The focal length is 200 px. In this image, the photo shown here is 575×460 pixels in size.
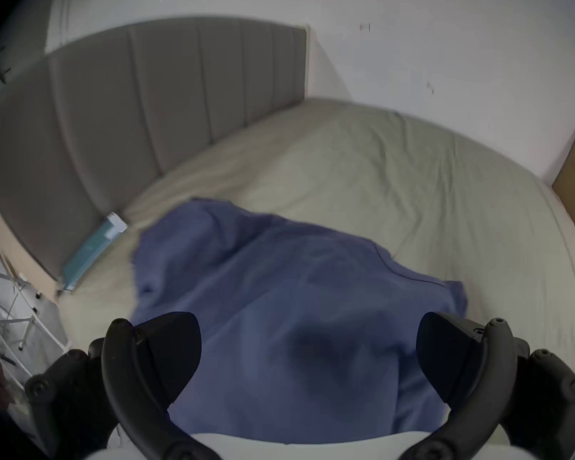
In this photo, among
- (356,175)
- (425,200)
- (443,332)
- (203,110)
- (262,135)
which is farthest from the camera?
(262,135)

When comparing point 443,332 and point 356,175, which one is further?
point 356,175

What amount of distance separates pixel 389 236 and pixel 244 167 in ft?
0.950

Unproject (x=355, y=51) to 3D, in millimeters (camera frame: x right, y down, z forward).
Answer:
(276, -786, 627)

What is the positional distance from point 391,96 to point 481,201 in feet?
2.252

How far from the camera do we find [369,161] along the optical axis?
383 mm

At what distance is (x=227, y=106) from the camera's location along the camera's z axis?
0.463 metres

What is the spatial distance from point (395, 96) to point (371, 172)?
67.5 cm

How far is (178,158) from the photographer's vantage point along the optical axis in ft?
1.318

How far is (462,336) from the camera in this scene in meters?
0.047

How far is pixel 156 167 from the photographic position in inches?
14.11

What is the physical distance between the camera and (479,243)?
8.85 inches

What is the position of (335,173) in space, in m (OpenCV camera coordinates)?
(0.086, -0.102, 0.352)

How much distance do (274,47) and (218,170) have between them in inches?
19.86

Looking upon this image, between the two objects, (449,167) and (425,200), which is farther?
(449,167)

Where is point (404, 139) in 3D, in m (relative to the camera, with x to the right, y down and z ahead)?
(0.330, -0.258, 0.476)

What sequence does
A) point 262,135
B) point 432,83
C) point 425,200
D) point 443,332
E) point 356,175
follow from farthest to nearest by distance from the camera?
point 432,83, point 262,135, point 356,175, point 425,200, point 443,332

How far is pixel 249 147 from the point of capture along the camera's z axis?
0.444 m

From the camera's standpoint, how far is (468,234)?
238mm

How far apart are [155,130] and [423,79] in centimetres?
98.6

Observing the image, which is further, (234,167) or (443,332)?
(234,167)

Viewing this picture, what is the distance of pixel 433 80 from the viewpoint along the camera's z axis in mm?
551

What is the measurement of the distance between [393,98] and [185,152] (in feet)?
2.863
